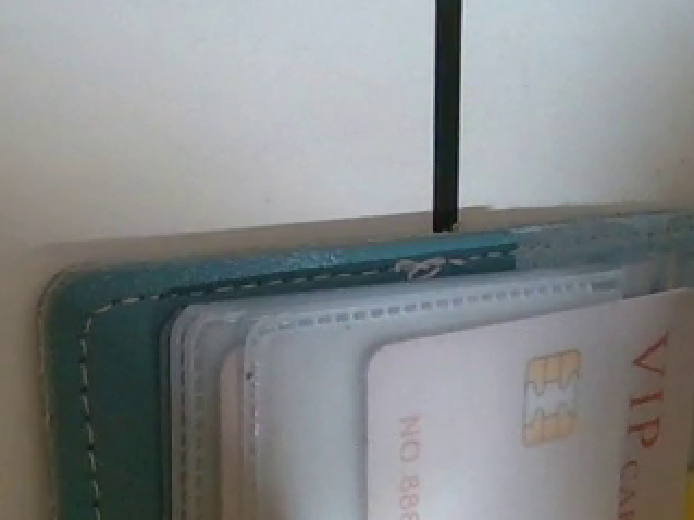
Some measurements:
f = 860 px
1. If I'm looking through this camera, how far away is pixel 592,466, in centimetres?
The camera is 11.3 centimetres from pixel 592,466.
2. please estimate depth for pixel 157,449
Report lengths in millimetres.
It's about 85 millimetres away.
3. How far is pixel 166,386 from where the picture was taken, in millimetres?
Around 84 millimetres.
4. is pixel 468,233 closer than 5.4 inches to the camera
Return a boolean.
True
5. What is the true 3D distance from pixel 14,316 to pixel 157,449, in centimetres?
Approximately 2.0 centimetres.
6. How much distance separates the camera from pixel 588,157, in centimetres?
I'd say 11.9 centimetres.
